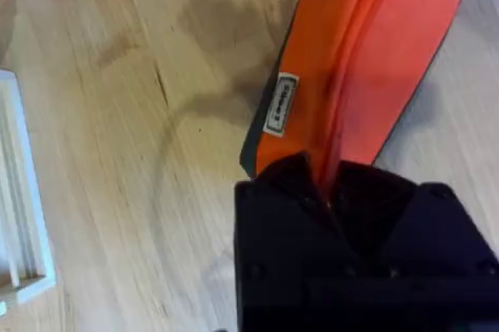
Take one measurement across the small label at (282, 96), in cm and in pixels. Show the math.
Actual size ≈ 3.6 cm
Edge pixels: (272, 134), (289, 74)
Size in the image = √((289 − 272)² + (134 − 74)²) = 62 px
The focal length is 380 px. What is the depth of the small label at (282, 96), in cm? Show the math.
Distance = focal length × actual size / size in the image = 380 × 3.6 / 62 = 22.1 cm
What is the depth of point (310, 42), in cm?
20.8
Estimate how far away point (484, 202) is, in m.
0.246
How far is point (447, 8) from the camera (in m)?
0.217
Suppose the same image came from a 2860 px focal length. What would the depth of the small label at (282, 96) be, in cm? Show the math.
Distance = focal length × actual size / size in the image = 2860 × 3.6 / 62 = 166.1 cm
